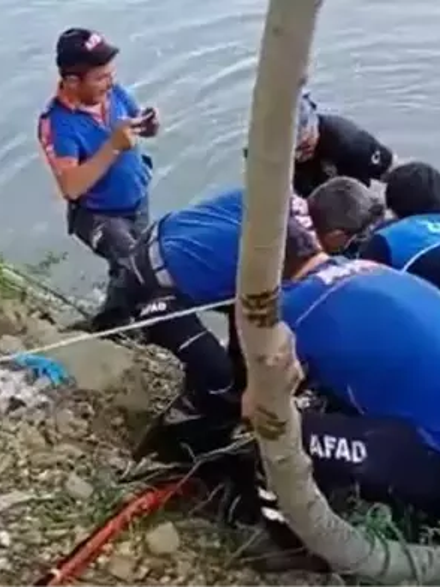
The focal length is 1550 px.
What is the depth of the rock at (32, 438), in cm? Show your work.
Endpoints: (19, 427), (45, 448)
Real span ≈ 9.0 cm
Span in pixels = √((45 − 19)² + (448 − 427)²) = 33 px
Distance from the camera = focal length × real span / span in pixels = 1550 × 9.0 / 33 = 422.7 cm
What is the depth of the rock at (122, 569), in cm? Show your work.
Endpoints: (107, 567), (137, 567)
Real span ≈ 7.2 cm
Span in pixels = 137 − 107 = 30 px
Distance from the camera = focal length × real span / span in pixels = 1550 × 7.2 / 30 = 372.0 cm
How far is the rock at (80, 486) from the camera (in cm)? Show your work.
Endpoints: (65, 479), (91, 494)
Real span ≈ 7.7 cm
Span in pixels = √((91 − 65)² + (494 − 479)²) = 30 px
Distance from the camera = focal length × real span / span in pixels = 1550 × 7.7 / 30 = 397.8 cm
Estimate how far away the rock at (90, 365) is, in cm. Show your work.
Endpoints: (46, 352), (133, 364)
Real span ≈ 28.1 cm
Span in pixels = √((133 − 46)² + (364 − 352)²) = 88 px
Distance from the camera = focal length × real span / span in pixels = 1550 × 28.1 / 88 = 494.9 cm
